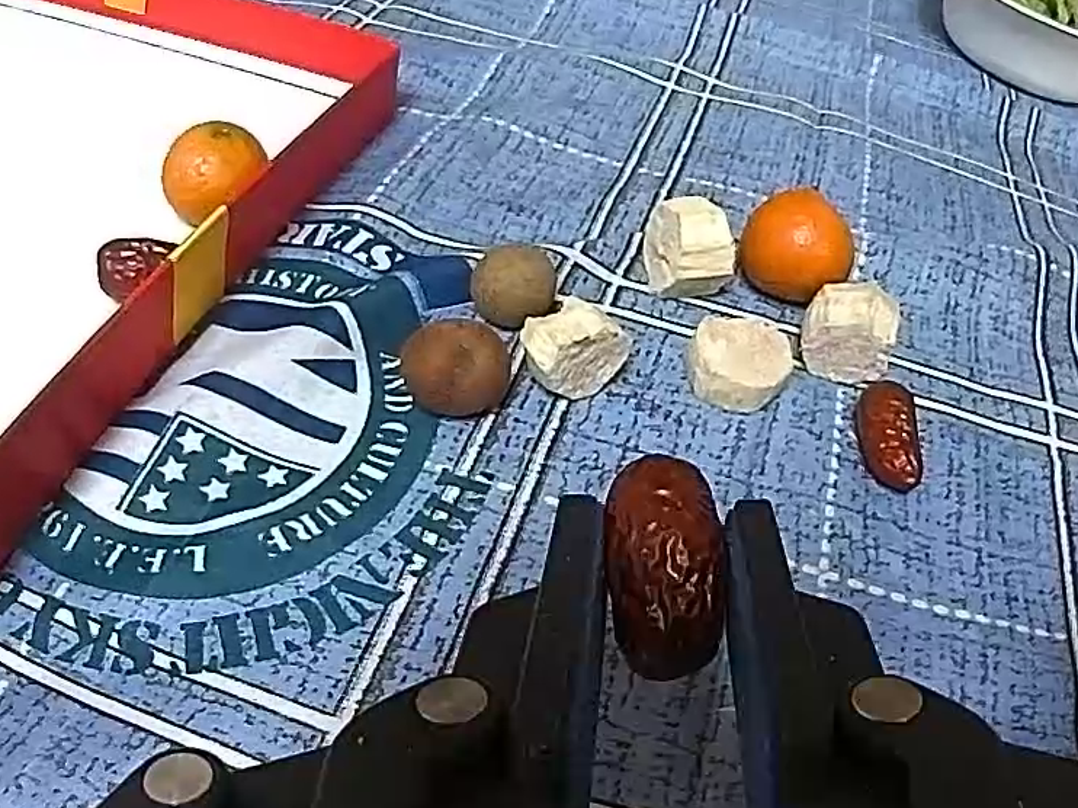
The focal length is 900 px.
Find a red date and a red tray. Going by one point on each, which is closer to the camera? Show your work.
Red date: pixel (667, 564), depth ~ 11.2 cm
Red tray: pixel (292, 201), depth ~ 25.4 cm
Compare the depths: 11.2 < 25.4
Answer: red date
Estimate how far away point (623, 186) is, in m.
0.309
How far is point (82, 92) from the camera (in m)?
0.281
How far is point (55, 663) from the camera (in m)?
0.141
